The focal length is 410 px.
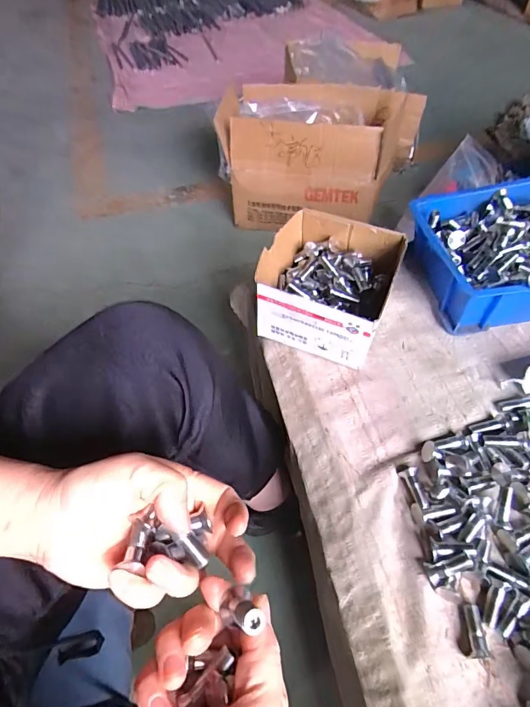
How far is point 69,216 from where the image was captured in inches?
47.13

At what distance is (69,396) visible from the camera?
1.021 ft

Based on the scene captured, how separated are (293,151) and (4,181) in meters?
0.889

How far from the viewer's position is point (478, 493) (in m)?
0.370

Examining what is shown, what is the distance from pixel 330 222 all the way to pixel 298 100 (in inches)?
27.60

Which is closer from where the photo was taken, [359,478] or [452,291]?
[359,478]

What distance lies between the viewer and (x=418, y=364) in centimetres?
46.3

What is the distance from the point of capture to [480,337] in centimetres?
49.0

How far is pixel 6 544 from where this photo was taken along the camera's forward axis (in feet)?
0.774

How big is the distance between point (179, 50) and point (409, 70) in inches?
42.76

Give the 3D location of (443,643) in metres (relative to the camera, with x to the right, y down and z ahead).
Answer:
(0.134, 0.218, 0.305)

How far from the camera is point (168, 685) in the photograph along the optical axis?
204 millimetres

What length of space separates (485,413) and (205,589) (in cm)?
33.5

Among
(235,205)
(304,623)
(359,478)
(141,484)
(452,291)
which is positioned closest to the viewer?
(141,484)

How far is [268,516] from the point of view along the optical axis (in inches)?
23.51

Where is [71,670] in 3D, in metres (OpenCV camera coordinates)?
(-0.191, 0.313, 0.407)

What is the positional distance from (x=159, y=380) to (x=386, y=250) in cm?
31.6

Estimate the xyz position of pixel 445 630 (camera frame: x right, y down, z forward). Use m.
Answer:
(0.138, 0.212, 0.310)

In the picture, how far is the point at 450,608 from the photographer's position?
0.321m

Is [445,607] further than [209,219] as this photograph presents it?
No

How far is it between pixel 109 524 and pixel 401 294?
17.12 inches

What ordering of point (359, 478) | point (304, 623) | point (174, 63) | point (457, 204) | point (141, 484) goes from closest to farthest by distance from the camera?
point (141, 484) → point (359, 478) → point (457, 204) → point (304, 623) → point (174, 63)

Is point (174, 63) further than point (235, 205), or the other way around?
point (174, 63)
